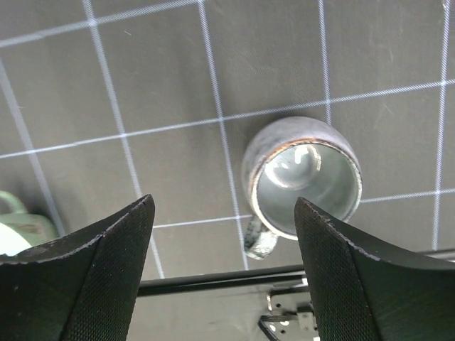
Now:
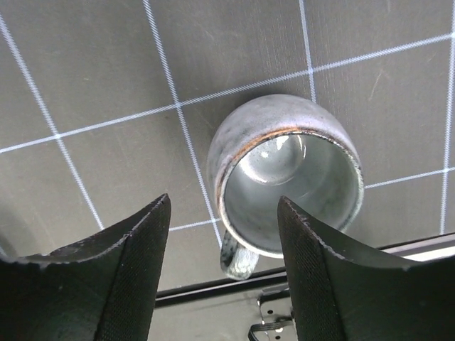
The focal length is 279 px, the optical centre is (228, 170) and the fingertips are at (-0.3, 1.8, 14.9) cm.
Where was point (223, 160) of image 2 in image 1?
[259, 159]
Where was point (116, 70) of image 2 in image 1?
[177, 89]
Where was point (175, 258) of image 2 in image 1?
[201, 248]
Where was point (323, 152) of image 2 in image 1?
[333, 165]
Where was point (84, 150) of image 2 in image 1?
[141, 148]
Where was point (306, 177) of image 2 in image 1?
[319, 186]
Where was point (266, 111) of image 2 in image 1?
[293, 126]
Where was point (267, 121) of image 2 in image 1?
[293, 133]
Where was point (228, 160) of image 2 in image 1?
[263, 158]
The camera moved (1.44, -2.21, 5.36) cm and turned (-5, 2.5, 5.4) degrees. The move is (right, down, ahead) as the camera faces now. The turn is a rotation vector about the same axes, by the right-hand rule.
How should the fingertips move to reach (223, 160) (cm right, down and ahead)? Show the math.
Match in image 1: (259, 159)
Lens distortion: small
Without the rotation = (259, 159) rotated by (5, -2.5, -5.4) degrees = (245, 132)
Disparity in y = 132 − 160 = -28 px
Pixels from centre = 132 − 170 = -38 px
Depth = (focal length × move down − pixels from centre × move ahead) ÷ disparity = (279 × (-2.21) − (-38) × 5.36) ÷ (-28) = (-616.59 − (-203.68)) ÷ (-28) = -412.91 ÷ (-28) = 14.7 cm
Right of the camera = (x − centre x) × depth ÷ focal length = (223 − 228) × 14.7 ÷ 279 = -0.3 cm
Down from the camera = (y − centre y) × depth ÷ focal length = (160 − 170) × 14.7 ÷ 279 = -0.5 cm
From the fingertips = (right, down, depth) − fingertips = (-0.3, -0.5, 14.7) − (-0.3, 1.8, 14.9) = (0.0, -2.3, -0.2) cm
Would closing now pinch that exact spot? no
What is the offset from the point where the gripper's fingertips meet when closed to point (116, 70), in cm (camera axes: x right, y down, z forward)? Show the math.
Match in image 1: (177, 89)
Lens distortion: small
Without the rotation = (177, 89) rotated by (5, -2.5, -5.4) degrees = (154, 67)
Disparity in x = 154 − 116 = 38 px
Pixels from centre = 154 − 228 = -74 px
Depth = (focal length × move right − pixels from centre × move ahead) ÷ disparity = (279 × 1.44 − (-74) × 5.36) ÷ 38 = (401.76 − (-396.64)) ÷ 38 = 798.4 ÷ 38 = 21.0 cm
Right of the camera = (x − centre x) × depth ÷ focal length = (116 − 228) × 21.0 ÷ 279 = -8.4 cm
Down from the camera = (y − centre y) × depth ÷ focal length = (70 − 170) × 21.0 ÷ 279 = -7.5 cm
From the fingertips = (right, down, depth) − fingertips = (-8.4, -7.5, 21.0) − (-0.3, 1.8, 14.9) = (-8.1, -9.3, 6.1) cm
Would closing now pinch that exact spot? no
